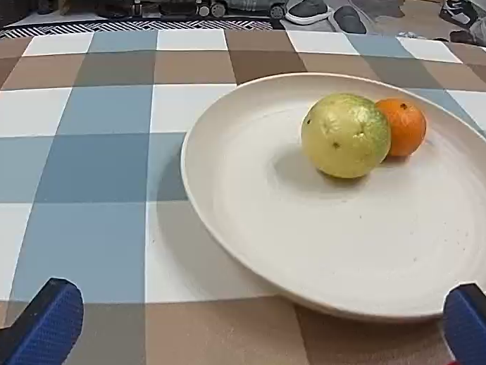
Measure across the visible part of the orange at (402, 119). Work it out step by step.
Physical size ~ 3.7 cm
Edge pixels: (398, 98), (411, 155)
Size in the image = sqrt((411 - 398)**2 + (155 - 98)**2) = 58 px
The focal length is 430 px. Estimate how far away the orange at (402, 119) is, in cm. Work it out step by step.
Depth = focal length * physical size / size in the image = 430 * 3.7 / 58 = 27.4 cm
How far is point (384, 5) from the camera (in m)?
2.101
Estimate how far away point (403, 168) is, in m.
0.268
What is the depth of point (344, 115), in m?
0.225
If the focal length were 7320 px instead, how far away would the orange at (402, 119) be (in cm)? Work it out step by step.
Depth = focal length * physical size / size in the image = 7320 * 3.7 / 58 = 467.0 cm
